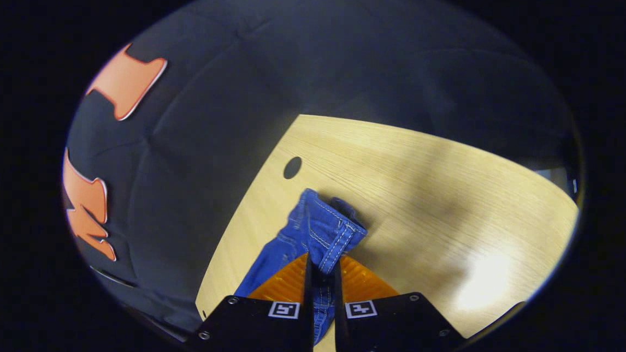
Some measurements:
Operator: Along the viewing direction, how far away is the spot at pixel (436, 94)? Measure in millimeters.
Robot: Approximately 367 millimeters.
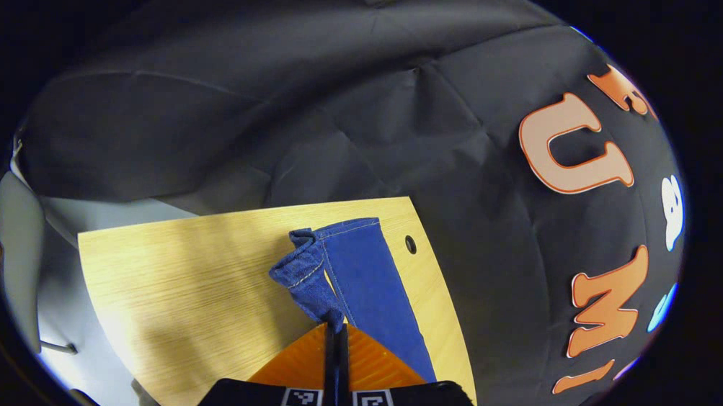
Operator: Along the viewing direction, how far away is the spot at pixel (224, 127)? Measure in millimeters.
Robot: Approximately 587 millimeters.
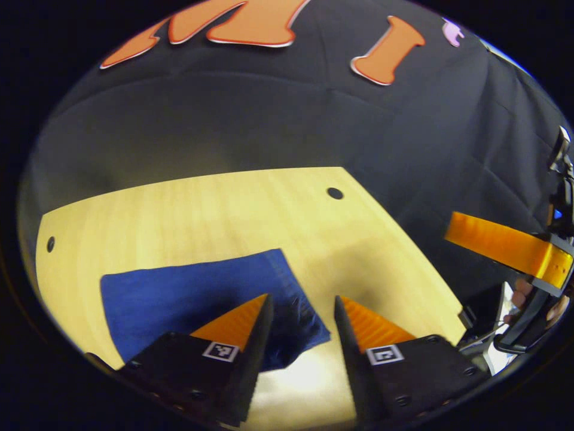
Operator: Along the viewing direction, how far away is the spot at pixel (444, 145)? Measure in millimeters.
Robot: Approximately 485 millimeters.
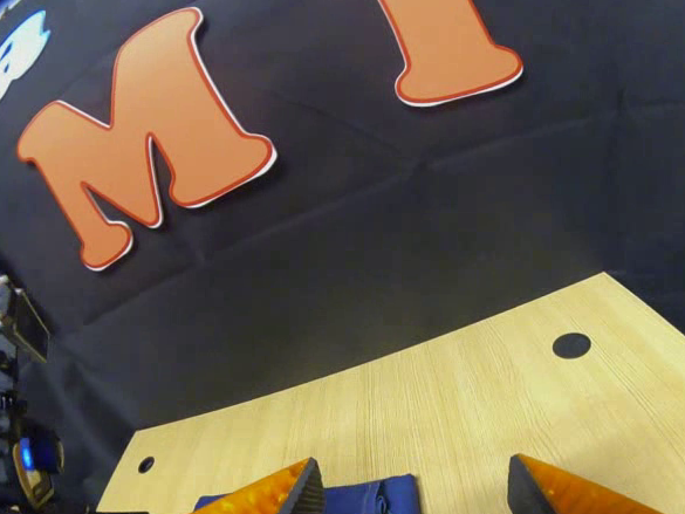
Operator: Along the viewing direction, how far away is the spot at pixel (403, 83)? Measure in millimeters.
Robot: Approximately 366 millimeters.
